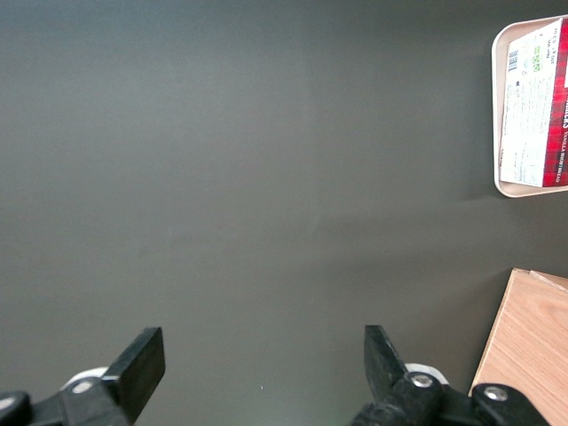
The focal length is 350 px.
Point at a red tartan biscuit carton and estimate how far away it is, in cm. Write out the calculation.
Pixel: (535, 114)
Edge pixels: (533, 31), (533, 185)
Size in pixels = 185 − 31 = 154 px
Physical size ≈ 19.9 cm
Depth = focal length × physical size / size in pixels = 350 × 19.9 / 154 = 45.2 cm
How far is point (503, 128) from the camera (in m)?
0.521
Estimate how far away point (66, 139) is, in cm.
54.7
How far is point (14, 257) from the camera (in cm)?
58.5
